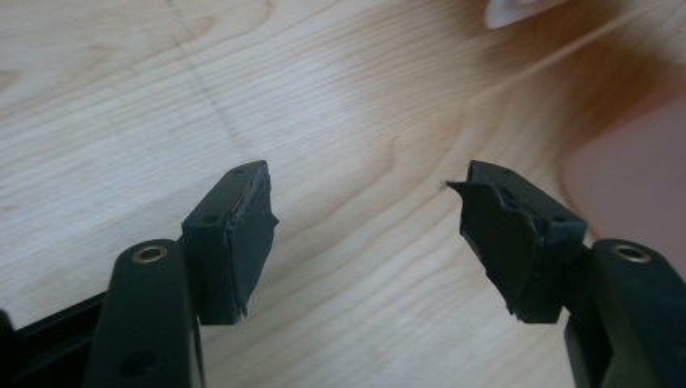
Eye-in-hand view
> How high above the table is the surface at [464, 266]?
0.0 cm
